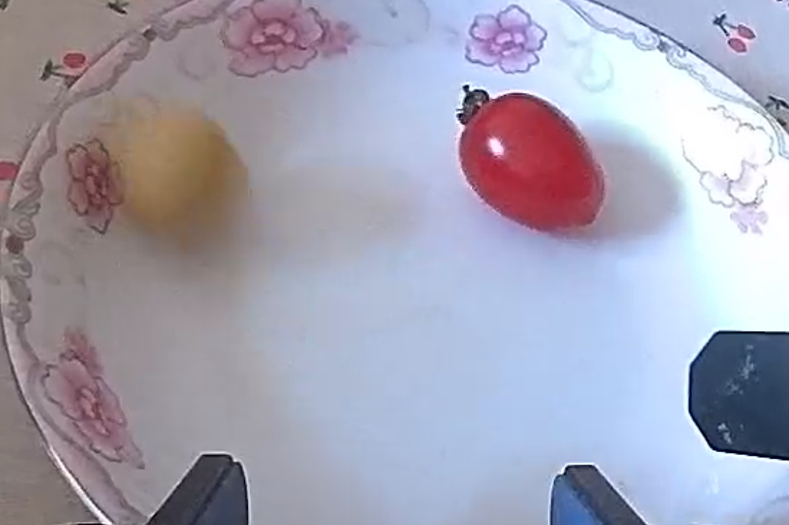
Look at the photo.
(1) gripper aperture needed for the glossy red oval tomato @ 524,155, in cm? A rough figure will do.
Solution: 3 centimeters
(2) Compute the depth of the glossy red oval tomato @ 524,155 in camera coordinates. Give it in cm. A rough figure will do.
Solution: 24 centimeters
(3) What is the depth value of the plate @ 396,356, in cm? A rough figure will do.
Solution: 23 centimeters
